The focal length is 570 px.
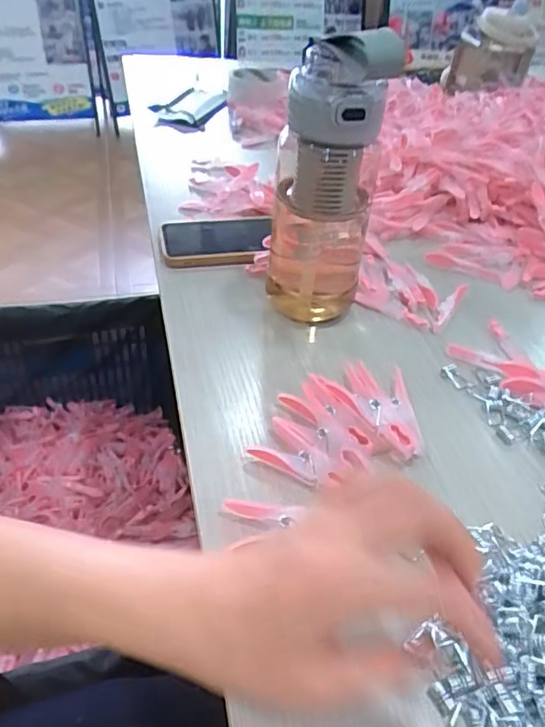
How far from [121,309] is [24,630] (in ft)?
2.82

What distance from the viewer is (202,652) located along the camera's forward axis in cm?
23.6

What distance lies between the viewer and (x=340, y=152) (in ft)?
1.33

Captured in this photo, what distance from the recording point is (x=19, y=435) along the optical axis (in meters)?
1.06

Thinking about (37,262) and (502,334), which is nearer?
(502,334)

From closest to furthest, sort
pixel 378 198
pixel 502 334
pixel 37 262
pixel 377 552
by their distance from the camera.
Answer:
pixel 377 552
pixel 502 334
pixel 378 198
pixel 37 262

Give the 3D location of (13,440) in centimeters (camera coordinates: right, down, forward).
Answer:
(-47.9, 14.2, 104.9)

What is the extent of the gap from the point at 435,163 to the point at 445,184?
38 mm

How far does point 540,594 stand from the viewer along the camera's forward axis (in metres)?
0.31

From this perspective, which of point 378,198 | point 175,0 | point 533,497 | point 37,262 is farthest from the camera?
point 175,0

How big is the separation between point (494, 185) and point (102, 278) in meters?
1.39

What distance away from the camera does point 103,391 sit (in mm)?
1230

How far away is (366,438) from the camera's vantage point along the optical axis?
0.40 meters

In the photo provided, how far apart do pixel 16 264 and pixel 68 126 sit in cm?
97.9

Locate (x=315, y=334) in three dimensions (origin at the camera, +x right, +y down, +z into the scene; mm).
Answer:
(38, -26, 497)

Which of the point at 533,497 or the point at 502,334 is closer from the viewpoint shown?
the point at 533,497

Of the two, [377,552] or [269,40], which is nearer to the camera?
[377,552]

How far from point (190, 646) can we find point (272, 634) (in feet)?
0.13

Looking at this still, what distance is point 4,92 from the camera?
248.3 cm

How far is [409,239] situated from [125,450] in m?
0.69

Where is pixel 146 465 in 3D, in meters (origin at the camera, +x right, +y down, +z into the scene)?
(-0.232, 0.188, 1.046)

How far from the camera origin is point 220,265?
0.57 metres

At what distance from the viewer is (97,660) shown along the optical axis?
0.60 metres
